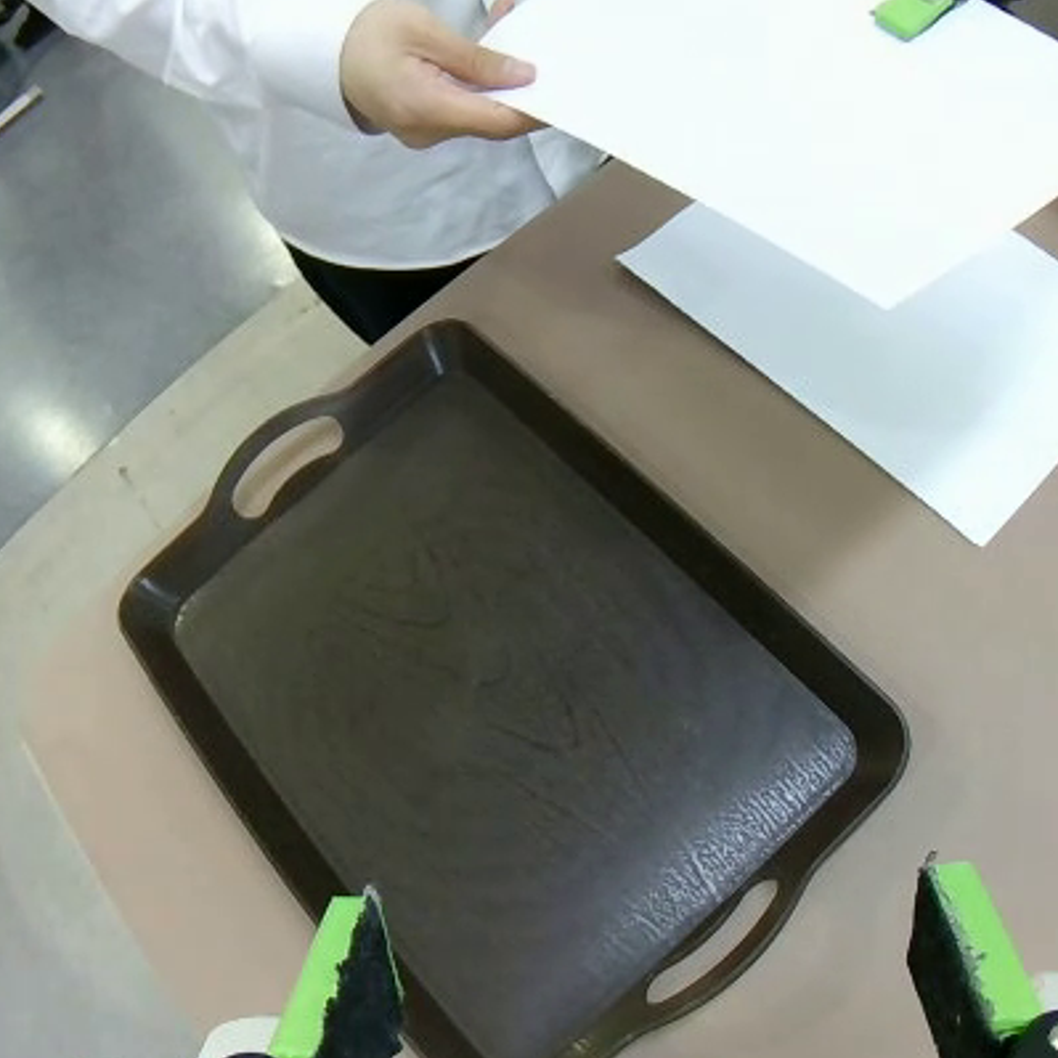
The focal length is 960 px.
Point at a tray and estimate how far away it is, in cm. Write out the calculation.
Location: (521, 722)
Endpoints: (301, 901), (685, 517)
Size in the image = √((685 − 301)² + (901 − 517)²) = 543 px
Physical size ≈ 29.1 cm
Distance from the camera = focal length × physical size / size in the image = 960 × 29.1 / 543 = 51.4 cm
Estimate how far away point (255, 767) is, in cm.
52.1
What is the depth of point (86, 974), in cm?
135.1
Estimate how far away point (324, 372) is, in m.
1.718
